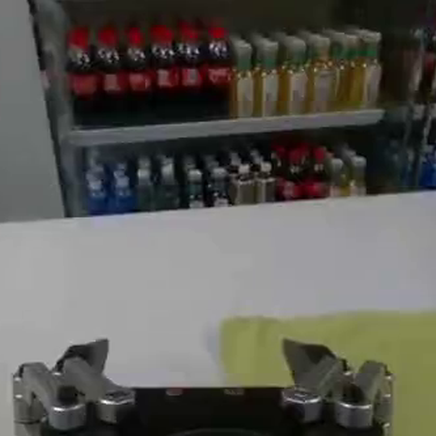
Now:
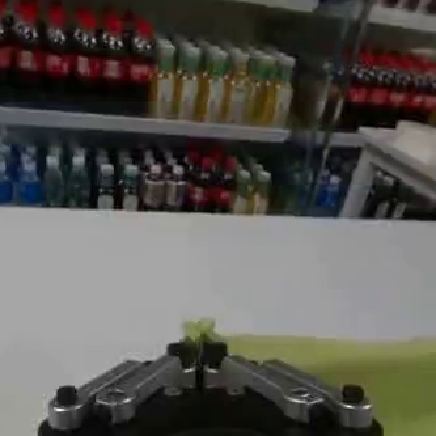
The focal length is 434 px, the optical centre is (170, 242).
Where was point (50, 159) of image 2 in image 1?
[140, 172]
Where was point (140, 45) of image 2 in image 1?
[216, 49]
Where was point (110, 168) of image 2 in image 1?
[198, 173]
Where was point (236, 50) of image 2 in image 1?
[315, 36]
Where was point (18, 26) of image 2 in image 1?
[101, 53]
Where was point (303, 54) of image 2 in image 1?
[389, 26]
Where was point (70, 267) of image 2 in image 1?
[180, 264]
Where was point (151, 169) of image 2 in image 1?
[239, 170]
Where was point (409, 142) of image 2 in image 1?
out of view
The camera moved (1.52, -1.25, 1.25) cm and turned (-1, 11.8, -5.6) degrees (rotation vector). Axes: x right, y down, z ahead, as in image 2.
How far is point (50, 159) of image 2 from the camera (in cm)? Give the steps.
Same point in image 1: (140, 172)
Lens distortion: small
Without the rotation = (140, 172) rotated by (1, -11.8, 5.6) degrees = (55, 154)
Disparity in x = 55 − 50 = 5 px, too small to triangulate
Depth by eye ≈ 119.2 cm
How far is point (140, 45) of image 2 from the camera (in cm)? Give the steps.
Same point in image 1: (216, 49)
Lens distortion: small
Without the rotation = (216, 49) rotated by (1, -11.8, 5.6) degrees = (146, 42)
Disparity in x = 146 − 140 = 6 px, too small to triangulate
Depth by eye ≈ 112.6 cm
